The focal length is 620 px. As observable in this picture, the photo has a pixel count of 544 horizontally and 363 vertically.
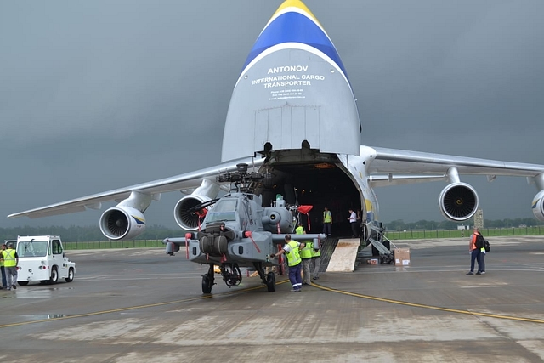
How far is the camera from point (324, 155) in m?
19.5

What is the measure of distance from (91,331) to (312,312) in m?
3.63

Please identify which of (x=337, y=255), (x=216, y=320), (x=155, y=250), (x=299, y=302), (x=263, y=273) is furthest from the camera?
(x=155, y=250)

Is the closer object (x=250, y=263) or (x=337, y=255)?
(x=250, y=263)

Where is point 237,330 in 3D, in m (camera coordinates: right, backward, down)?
(-0.50, -8.92, 2.15)

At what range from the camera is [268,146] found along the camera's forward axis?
18500 mm

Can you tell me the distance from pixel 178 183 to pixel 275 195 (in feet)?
18.3

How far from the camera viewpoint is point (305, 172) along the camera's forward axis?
2414 centimetres

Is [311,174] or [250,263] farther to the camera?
[311,174]

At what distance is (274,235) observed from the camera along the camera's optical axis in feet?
49.0

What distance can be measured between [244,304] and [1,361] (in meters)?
5.47

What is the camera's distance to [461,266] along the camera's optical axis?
19.8 m

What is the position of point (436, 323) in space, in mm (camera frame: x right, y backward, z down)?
(2368, -8891, 2043)

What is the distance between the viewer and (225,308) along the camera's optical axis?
1159 centimetres

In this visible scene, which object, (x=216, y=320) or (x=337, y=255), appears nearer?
(x=216, y=320)

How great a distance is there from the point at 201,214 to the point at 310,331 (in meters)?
9.99

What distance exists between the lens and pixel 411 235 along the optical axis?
6994cm

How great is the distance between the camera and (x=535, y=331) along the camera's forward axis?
7.92m

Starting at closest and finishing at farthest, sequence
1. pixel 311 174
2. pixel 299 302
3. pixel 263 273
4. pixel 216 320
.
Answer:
1. pixel 216 320
2. pixel 299 302
3. pixel 263 273
4. pixel 311 174

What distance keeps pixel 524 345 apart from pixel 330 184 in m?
19.2

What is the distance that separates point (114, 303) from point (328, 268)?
770 cm

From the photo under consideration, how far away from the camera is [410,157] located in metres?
24.2

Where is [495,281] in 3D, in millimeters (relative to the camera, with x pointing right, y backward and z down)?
(5324, -14680, 2384)
